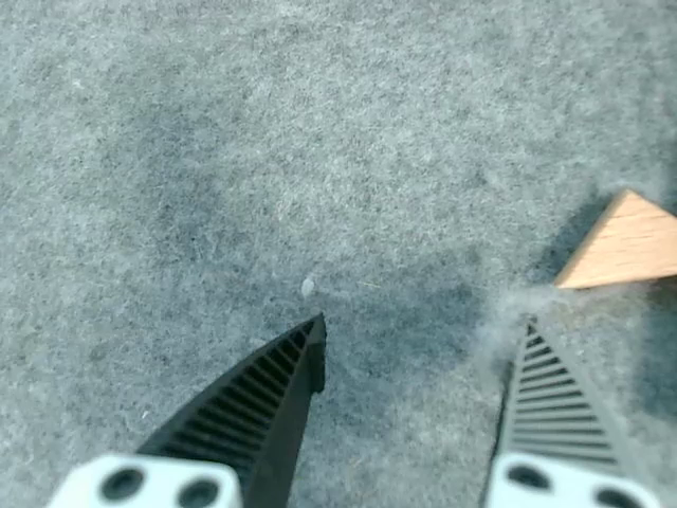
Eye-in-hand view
**Question:** Of the two, the bare wooden triangle at (624, 243) and the spot at (507, 24), which one is farther back?
**Answer:** spot at (507, 24)

**Question:** What distance is the spot at (140, 82) from the camera at? Use inches.
**Answer:** 7.3

**Question:** Can you tell me whether the spot at (60, 389) or the spot at (571, 319) is closer to the camera?
**Answer:** spot at (571, 319)

**Question:** closer one? the spot at (254, 78) / the spot at (602, 166)
**Answer:** spot at (602, 166)

**Question:** Give me the depth of the spot at (582, 204). Use inches.
**Answer:** 5.4

**Question:** How far is the bare wooden triangle at (624, 243) away from the spot at (571, 319)? Use inches.
**Answer:** 0.9

